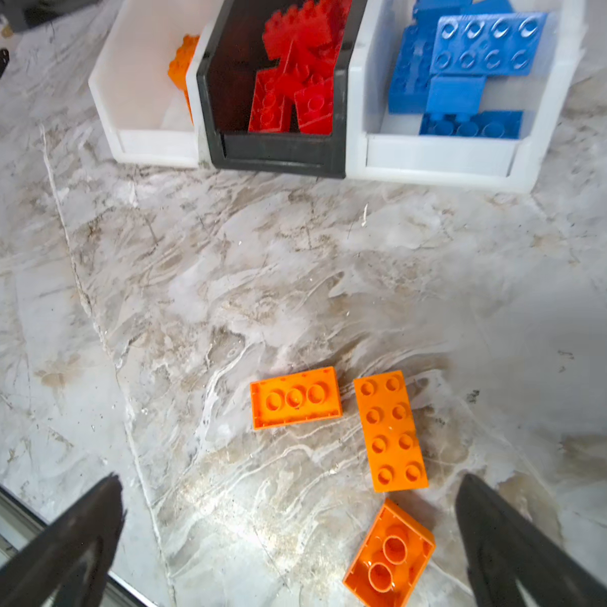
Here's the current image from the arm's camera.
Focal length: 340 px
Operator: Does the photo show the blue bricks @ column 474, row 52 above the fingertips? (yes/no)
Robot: Yes.
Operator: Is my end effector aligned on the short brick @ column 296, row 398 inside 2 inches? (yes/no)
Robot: no
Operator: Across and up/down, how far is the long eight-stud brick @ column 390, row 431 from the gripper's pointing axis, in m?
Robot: It's 0.064 metres right and 0.074 metres down.
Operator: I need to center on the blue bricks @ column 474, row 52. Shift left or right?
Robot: Right, judging by the image.
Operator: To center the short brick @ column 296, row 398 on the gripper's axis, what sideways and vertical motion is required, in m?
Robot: The gripper should go 0.007 metres right and 0.080 metres down.
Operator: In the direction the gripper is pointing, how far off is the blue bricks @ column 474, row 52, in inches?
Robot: About 8.4 inches, forward only.
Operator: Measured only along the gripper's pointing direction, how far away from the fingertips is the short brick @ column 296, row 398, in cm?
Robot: The short brick @ column 296, row 398 is 12.6 centimetres ahead.
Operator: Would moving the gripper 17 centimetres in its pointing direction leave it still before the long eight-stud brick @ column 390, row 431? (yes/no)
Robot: no
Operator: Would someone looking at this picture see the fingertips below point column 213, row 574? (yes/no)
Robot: No.
